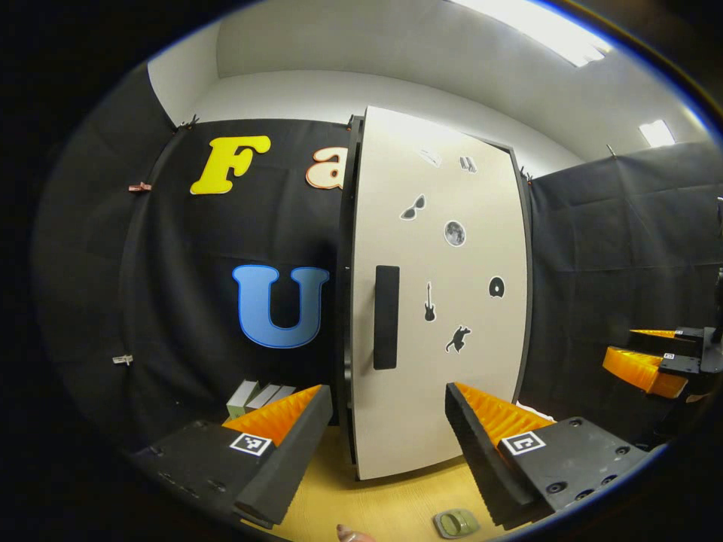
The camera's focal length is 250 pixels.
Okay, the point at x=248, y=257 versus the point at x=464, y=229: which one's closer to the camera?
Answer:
the point at x=464, y=229
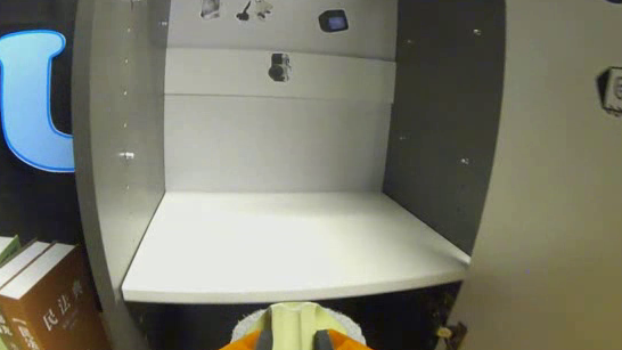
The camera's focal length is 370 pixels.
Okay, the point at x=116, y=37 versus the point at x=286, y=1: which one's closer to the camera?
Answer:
the point at x=116, y=37
